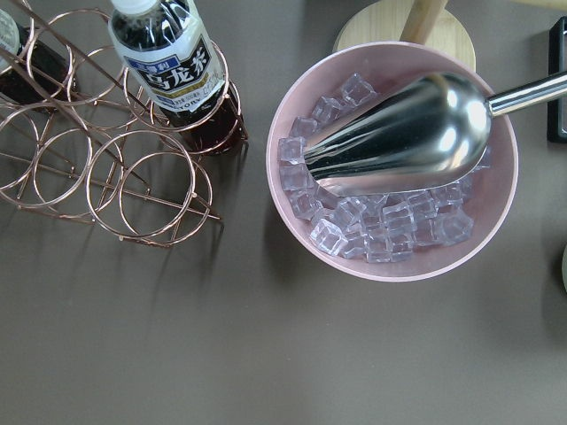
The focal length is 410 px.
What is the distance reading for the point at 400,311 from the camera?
0.399 meters

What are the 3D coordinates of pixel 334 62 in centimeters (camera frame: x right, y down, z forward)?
(4.2, -12.5, 34.4)

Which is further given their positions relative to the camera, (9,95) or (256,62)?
(256,62)

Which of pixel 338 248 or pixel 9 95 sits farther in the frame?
pixel 9 95

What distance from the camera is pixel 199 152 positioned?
0.375 metres

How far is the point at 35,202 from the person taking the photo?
17.29 inches

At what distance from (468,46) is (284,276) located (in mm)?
306

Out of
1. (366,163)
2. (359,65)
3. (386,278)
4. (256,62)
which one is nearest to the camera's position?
(386,278)

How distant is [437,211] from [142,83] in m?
0.258

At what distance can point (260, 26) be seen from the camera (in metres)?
0.454

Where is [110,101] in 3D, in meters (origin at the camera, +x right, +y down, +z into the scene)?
(-0.192, -0.121, 0.452)

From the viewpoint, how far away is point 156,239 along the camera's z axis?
1.390 feet

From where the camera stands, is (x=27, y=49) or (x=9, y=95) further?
(x=9, y=95)

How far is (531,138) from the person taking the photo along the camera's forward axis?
0.418 meters

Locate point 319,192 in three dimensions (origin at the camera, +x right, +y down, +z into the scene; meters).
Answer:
(0.030, -0.016, 0.355)

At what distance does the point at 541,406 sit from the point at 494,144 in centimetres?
24.9

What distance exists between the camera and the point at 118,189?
0.378 meters

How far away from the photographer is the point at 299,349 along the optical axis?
15.71 inches

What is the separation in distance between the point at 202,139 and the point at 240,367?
222mm

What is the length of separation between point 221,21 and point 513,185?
0.343 meters

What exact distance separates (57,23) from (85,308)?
325 mm

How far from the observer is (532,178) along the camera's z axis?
1.351 ft

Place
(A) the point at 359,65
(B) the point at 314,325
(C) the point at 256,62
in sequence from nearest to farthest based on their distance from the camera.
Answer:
1. (A) the point at 359,65
2. (B) the point at 314,325
3. (C) the point at 256,62
